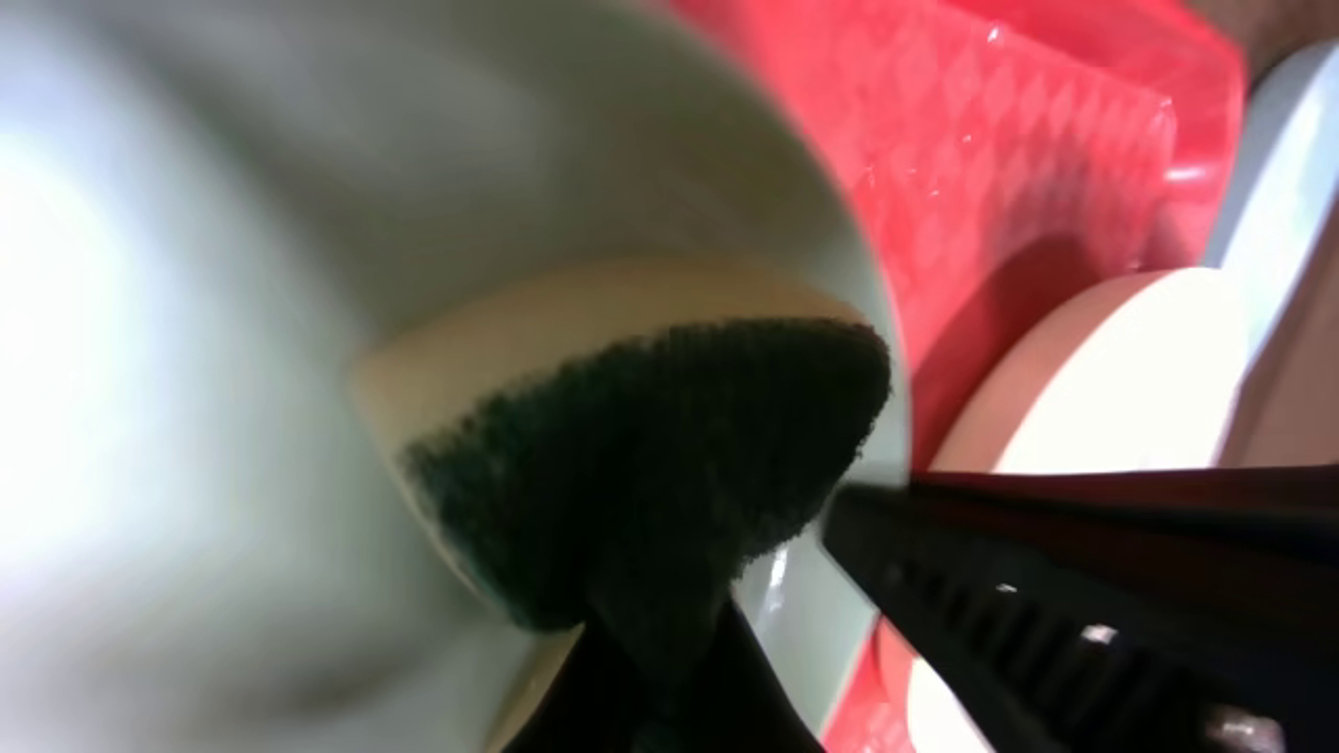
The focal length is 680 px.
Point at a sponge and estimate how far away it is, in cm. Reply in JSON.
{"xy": [620, 417], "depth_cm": 7.1}
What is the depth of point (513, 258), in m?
0.084
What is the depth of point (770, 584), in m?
0.147
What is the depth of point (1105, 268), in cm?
23.3
